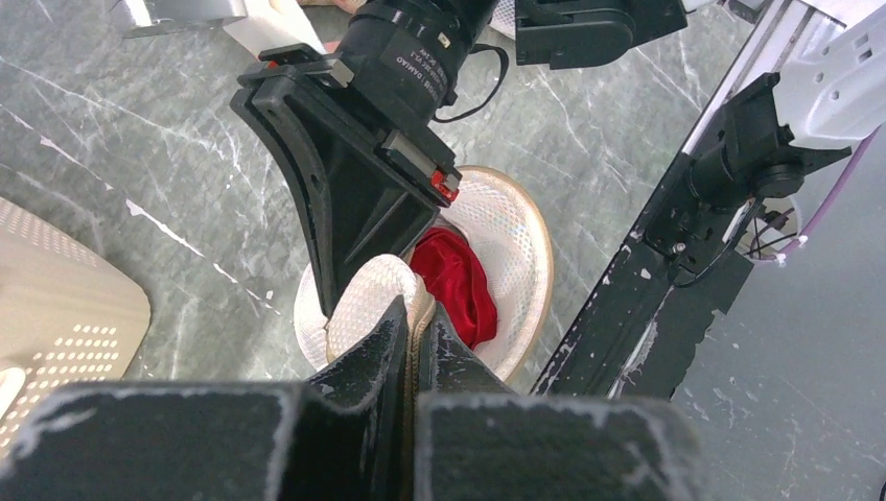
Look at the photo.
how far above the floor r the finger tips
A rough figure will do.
The drop is 29 centimetres.
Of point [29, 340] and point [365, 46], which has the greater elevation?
Point [365, 46] is higher.
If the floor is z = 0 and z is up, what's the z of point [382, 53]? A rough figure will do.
Its height is 26 centimetres.
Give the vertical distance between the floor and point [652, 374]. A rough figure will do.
It's 0 centimetres up.
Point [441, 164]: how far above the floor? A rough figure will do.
Its height is 24 centimetres.
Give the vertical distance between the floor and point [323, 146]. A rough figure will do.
Its height is 26 centimetres.
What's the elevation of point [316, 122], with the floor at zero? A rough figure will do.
Its height is 27 centimetres.
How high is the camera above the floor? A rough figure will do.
It's 44 centimetres up.
